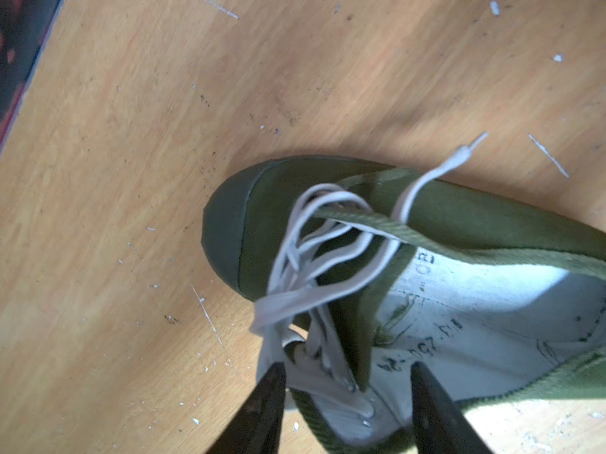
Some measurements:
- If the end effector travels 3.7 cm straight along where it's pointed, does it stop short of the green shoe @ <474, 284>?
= Yes
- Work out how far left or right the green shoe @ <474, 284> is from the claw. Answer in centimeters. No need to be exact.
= 8 right
